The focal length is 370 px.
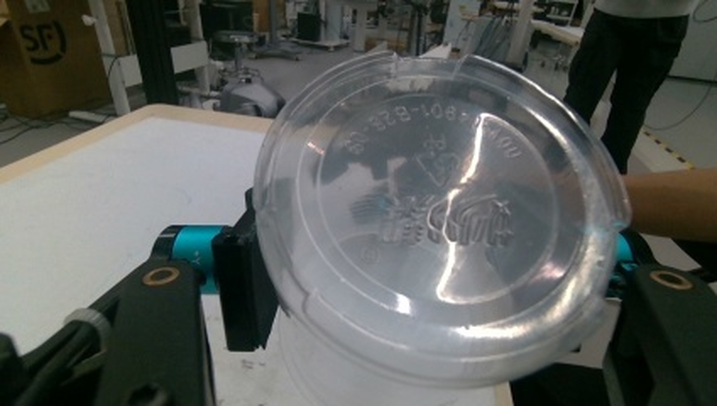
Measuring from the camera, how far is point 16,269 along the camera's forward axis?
0.291 meters

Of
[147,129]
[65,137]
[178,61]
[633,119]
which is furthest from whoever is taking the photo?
[178,61]

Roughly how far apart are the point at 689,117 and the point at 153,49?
13.017 feet

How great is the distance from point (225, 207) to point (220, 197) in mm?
23

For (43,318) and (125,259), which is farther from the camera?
(125,259)

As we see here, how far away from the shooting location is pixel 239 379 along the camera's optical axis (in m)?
0.233

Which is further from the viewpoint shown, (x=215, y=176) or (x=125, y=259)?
(x=215, y=176)

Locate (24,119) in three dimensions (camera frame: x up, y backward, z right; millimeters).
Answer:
(487, -2116, -1942)

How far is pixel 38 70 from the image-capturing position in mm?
1983

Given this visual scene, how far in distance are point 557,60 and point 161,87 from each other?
4027 millimetres

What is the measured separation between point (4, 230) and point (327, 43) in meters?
4.451

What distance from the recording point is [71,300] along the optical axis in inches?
10.69

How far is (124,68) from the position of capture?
74.15 inches

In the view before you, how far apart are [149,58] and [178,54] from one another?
119.3 centimetres

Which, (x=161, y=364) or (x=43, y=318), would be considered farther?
(x=43, y=318)

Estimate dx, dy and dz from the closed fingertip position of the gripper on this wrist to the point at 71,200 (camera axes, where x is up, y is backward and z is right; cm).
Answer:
(1.0, -26.6, -30.9)

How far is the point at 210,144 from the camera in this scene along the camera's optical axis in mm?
529

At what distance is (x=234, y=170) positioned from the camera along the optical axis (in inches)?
18.57

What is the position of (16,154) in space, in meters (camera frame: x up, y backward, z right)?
(0.232, -1.751, -1.646)

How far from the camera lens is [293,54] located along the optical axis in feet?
12.670

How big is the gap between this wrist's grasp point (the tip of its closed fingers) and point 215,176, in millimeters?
389

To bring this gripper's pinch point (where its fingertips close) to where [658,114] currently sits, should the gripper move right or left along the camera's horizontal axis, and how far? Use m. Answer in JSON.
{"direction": "right", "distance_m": 2.456}

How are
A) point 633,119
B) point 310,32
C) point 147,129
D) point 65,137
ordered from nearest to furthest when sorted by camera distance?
point 147,129, point 633,119, point 65,137, point 310,32

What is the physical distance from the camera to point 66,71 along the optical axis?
83.22 inches

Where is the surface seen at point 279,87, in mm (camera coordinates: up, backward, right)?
(944, -2984, -643)

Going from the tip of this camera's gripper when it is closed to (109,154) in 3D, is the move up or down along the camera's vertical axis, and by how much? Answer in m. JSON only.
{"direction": "up", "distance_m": 0.070}

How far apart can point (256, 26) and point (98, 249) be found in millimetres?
4207
